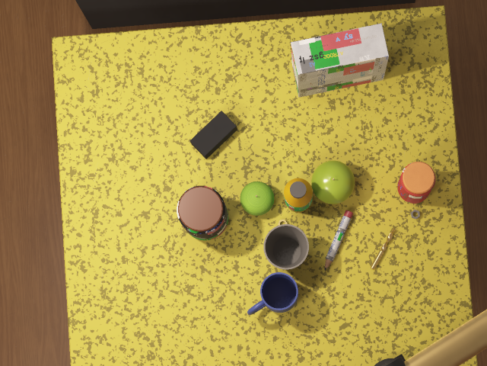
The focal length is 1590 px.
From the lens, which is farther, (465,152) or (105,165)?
(465,152)

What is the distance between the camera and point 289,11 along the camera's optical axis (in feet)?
12.677

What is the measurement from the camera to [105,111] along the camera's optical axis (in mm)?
3089

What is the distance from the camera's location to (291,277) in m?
2.938

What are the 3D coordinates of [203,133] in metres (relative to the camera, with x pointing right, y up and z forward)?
(-0.076, 0.095, 3.030)

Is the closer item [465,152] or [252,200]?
[252,200]

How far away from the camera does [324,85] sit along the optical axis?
3.004 meters

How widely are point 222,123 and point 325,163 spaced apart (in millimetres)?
211

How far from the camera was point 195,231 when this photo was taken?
114.89 inches

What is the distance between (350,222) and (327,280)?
120 mm

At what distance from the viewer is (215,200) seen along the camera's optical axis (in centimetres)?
290.7

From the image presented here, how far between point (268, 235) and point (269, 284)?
11.9cm

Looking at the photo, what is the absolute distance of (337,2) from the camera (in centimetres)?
380.9

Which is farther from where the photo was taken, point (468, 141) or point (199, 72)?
point (468, 141)

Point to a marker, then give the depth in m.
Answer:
(338,238), 3.022 m

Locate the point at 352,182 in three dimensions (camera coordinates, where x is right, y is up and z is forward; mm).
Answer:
(206, 1, 2995)

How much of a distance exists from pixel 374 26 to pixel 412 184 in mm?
296

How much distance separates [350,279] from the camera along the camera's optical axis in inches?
119.16
